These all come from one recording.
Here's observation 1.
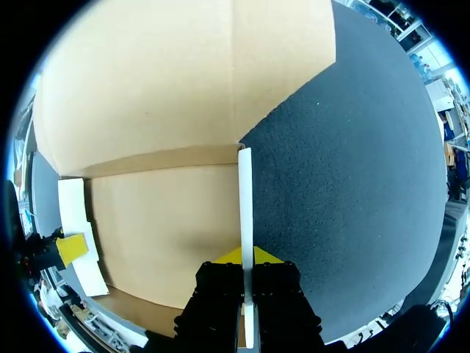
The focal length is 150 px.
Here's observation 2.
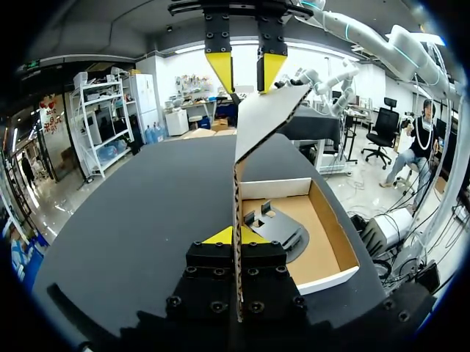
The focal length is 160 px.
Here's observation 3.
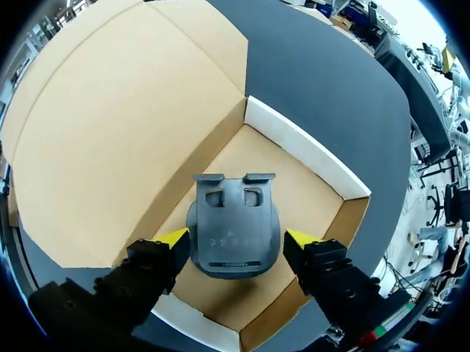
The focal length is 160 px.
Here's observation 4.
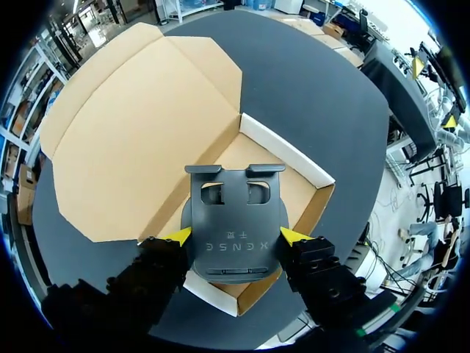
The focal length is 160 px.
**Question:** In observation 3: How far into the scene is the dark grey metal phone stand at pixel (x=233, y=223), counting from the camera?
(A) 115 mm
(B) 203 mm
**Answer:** A

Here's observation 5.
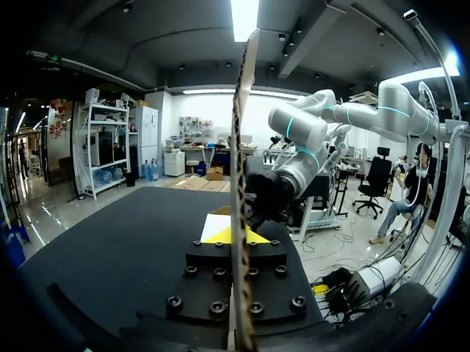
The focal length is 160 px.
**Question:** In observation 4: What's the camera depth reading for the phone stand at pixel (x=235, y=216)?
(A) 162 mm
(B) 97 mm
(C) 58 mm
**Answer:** B

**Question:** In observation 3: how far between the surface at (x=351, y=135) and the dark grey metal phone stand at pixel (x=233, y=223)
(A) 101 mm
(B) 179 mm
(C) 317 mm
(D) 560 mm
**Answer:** B

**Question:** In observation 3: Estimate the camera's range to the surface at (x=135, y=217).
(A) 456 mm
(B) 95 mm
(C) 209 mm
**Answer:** B

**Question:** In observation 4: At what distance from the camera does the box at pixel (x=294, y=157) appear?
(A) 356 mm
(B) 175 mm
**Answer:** B

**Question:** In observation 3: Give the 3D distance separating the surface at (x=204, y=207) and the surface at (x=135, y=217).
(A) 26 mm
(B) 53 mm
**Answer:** B

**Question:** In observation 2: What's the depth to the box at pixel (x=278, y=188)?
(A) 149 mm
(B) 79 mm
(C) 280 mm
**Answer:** C

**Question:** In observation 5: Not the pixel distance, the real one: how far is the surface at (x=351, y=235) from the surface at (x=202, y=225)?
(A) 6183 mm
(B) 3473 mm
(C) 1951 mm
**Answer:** C

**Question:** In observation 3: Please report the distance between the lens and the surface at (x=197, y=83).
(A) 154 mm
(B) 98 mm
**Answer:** B

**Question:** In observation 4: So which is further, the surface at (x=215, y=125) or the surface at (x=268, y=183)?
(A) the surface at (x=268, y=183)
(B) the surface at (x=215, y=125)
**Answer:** B

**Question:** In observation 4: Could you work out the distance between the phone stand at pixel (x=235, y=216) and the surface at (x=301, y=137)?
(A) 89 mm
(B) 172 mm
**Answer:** B

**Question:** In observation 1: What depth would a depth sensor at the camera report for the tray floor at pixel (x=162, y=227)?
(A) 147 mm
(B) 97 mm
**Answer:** B

